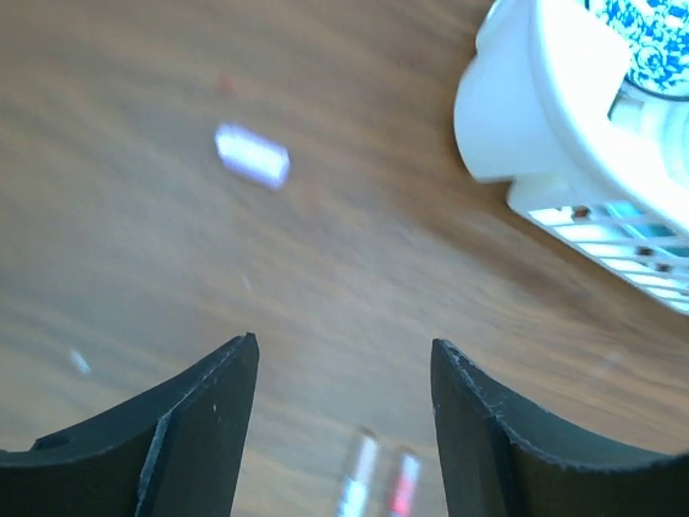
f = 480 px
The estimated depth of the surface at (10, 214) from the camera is 29.1 centimeters.
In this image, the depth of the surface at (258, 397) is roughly 31.1 centimeters.
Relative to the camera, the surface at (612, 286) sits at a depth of 36.4 centimeters.
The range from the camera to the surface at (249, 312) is 31.3 centimeters.
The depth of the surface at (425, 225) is 33.8 centimeters.
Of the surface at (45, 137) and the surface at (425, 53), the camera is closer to the surface at (45, 137).
